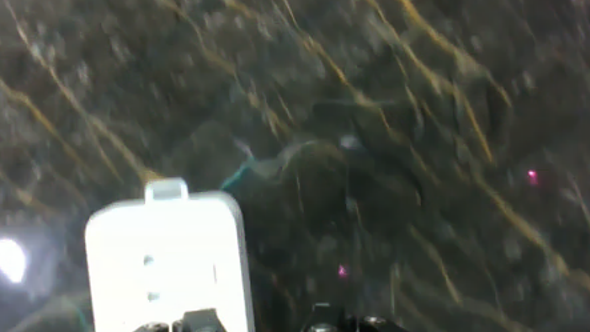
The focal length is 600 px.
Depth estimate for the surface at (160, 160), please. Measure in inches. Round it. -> 12 in
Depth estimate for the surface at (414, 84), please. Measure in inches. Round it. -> 12 in
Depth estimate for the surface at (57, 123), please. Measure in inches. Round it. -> 12 in
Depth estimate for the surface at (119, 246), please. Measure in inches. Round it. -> 11 in
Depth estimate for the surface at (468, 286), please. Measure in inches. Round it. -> 12 in
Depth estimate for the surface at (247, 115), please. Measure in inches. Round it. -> 12 in
